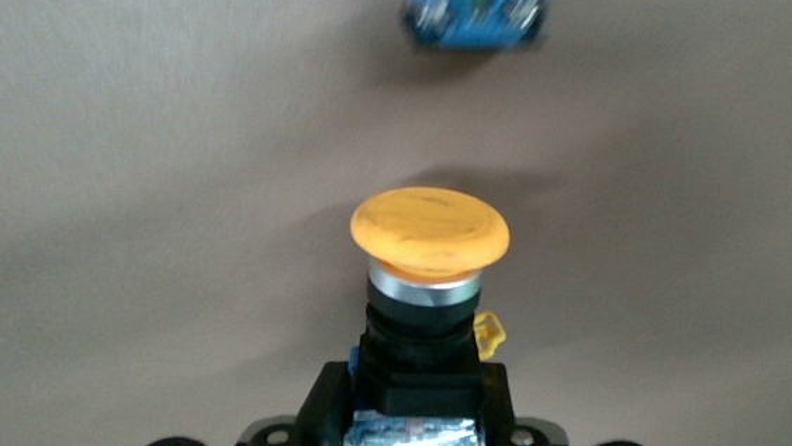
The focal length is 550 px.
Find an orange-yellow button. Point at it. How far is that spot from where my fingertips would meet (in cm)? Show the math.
Where the fingertips would meet: at (417, 396), depth: about 16.4 cm
Orange-yellow button: at (436, 234), depth: about 13.3 cm
Ahead = object depth - fingertip depth = 13.3 - 16.4 = -3.1 cm
Right of the fingertips: about 0.7 cm
Down from the fingertips: about -5.1 cm
Distance = sqrt(ahead^2 + right^2 + down^2) = sqrt((-3.1)^2 + 0.7^2 + (-5.1)^2) = 6.0 cm
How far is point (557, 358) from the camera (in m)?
0.198
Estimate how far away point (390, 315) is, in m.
0.138
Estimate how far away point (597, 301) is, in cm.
19.2
